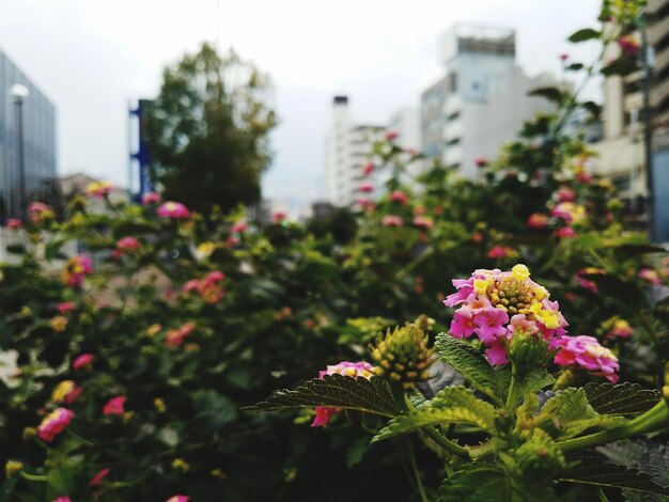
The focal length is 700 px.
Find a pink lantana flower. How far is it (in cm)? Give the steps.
Pixel: (588, 357)
Edge pixels: (557, 343), (618, 369)
Apparent size = √((618 − 557)² + (369 − 343)²) = 66 px
Real size ≈ 2.5 cm
Distance from the camera = focal length × real size / apparent size = 700 × 2.5 / 66 = 26.5 cm
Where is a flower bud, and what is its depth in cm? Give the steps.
Pixel: (403, 356)
Edge pixels: (382, 335), (425, 379)
Apparent size = √((425 − 382)² + (379 − 335)²) = 62 px
Real size ≈ 2.0 cm
Distance from the camera = focal length × real size / apparent size = 700 × 2.0 / 62 = 22.6 cm
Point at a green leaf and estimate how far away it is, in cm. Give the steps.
Pixel: (336, 395)
Edge pixels: (244, 408), (391, 394)
Apparent size = √((391 − 244)² + (408 − 394)²) = 148 px
Real size ≈ 4.5 cm
Distance from the camera = focal length × real size / apparent size = 700 × 4.5 / 148 = 21.3 cm
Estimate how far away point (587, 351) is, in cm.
26.1
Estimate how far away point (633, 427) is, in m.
0.192
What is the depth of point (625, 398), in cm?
21.2
